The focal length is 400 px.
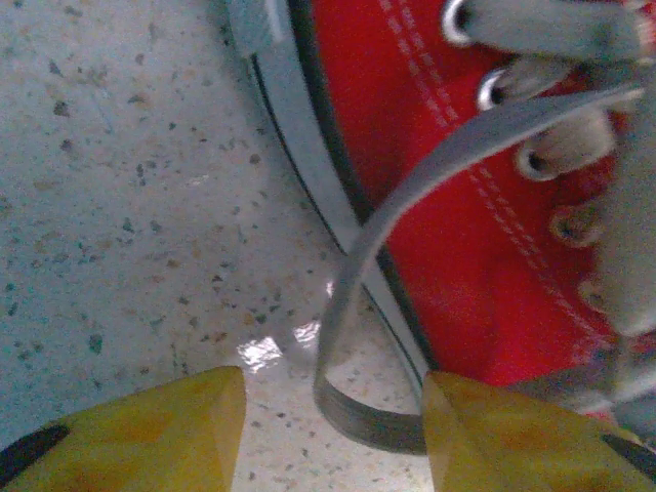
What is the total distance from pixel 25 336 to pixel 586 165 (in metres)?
0.120

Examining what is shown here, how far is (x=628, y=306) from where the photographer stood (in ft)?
0.237

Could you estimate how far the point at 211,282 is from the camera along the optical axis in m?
0.095

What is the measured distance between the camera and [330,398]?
0.104 metres

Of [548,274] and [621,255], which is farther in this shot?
[548,274]

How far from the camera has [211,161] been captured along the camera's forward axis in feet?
0.291

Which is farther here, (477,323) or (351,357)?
(351,357)

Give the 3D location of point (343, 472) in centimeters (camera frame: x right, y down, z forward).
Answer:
(0.5, 7.3, 12.8)

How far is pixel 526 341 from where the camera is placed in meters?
0.098

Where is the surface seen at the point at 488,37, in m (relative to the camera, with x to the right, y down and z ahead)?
(0.028, -0.036, 0.068)

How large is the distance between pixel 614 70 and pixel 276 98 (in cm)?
5.9

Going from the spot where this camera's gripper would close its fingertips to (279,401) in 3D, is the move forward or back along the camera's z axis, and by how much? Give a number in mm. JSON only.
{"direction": "forward", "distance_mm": 18}

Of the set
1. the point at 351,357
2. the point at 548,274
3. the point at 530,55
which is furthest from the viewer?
the point at 351,357

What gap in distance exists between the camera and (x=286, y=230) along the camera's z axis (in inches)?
3.93

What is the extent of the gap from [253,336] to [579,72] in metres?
0.090

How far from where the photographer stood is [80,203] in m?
0.080

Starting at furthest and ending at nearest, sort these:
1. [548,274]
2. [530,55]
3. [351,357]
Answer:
[351,357]
[548,274]
[530,55]

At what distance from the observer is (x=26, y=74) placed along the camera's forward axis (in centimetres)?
7.2

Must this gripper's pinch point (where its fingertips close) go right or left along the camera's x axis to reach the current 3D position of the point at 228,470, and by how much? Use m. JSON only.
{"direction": "left", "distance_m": 0.022}

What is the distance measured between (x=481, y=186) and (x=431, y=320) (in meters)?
0.031

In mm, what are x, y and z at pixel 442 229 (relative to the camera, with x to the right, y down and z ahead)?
(24, -3, 83)

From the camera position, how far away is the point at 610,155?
0.254 feet

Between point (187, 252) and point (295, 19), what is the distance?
54 millimetres

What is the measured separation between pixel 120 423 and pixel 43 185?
48 millimetres

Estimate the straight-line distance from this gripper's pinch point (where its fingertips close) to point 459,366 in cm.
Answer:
3.1

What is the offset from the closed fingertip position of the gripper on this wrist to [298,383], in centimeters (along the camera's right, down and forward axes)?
(-0.9, 0.5, 1.9)
